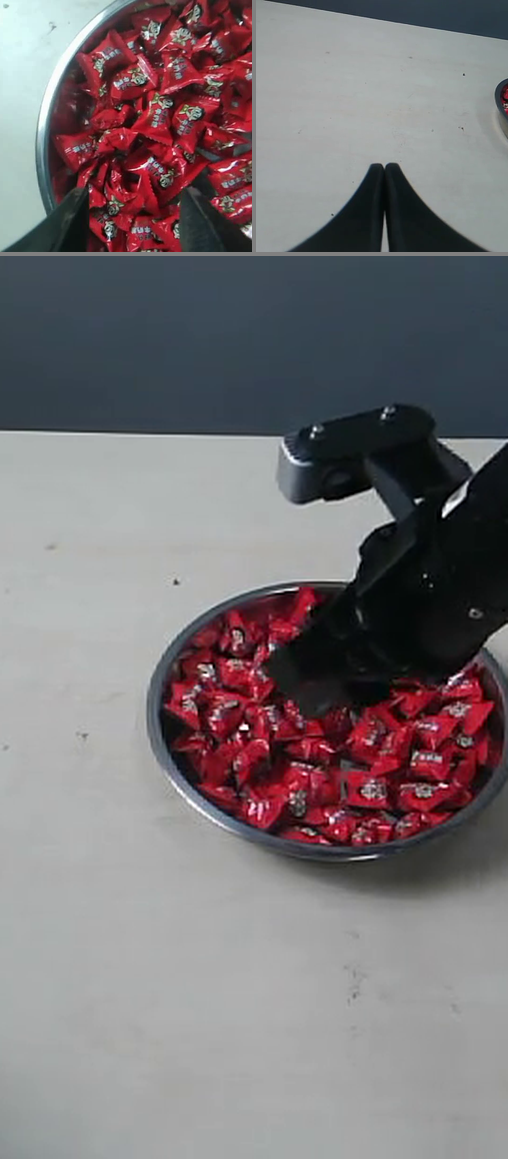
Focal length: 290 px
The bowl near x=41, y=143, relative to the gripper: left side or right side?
left
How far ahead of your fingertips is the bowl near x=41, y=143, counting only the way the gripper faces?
8.5 centimeters
